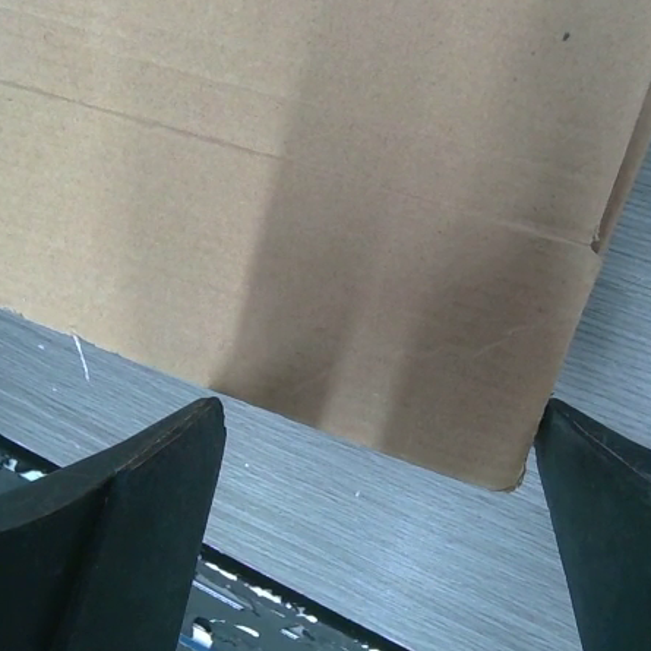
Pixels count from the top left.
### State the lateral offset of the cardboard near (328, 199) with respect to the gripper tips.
10 mm left

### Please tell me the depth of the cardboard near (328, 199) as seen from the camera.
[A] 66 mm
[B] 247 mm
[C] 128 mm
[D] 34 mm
C

